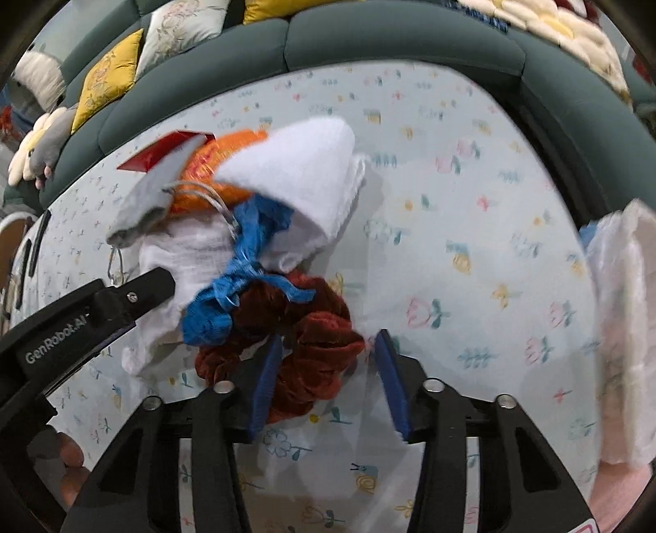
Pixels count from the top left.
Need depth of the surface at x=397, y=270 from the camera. Approximately 0.138 m
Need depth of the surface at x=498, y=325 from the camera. Approximately 0.118 m
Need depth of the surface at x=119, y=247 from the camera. Approximately 0.136 m
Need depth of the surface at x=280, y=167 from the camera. Approximately 0.112 m
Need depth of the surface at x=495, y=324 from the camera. Approximately 0.119 m
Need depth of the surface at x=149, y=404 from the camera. Approximately 0.061 m
